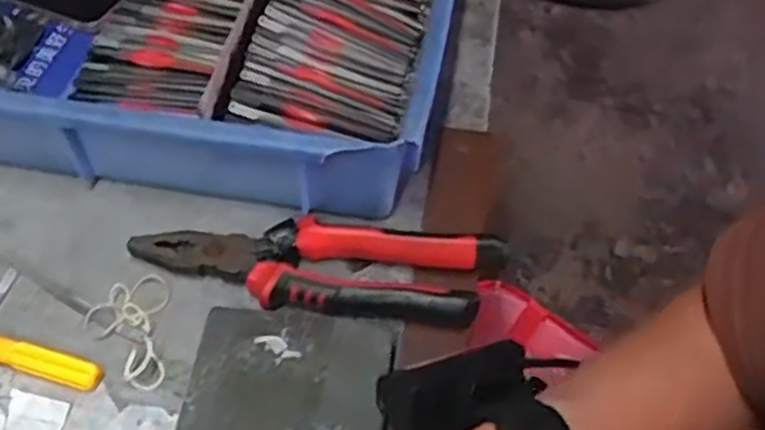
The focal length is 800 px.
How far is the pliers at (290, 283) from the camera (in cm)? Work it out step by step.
Edges: (132, 256), (475, 293)
Actual size across the line of sight ≈ 21.1 cm
Size in pixels = sqrt((475 - 132)^2 + (293 - 256)^2) = 345 px
Depth = focal length * actual size / size in pixels = 800 * 21.1 / 345 = 48.9 cm
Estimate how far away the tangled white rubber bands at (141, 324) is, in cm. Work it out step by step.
Edges: (147, 274), (147, 390)
Actual size across the line of sight ≈ 6.8 cm
Size in pixels = 390 - 274 = 116 px
Depth = focal length * actual size / size in pixels = 800 * 6.8 / 116 = 46.9 cm
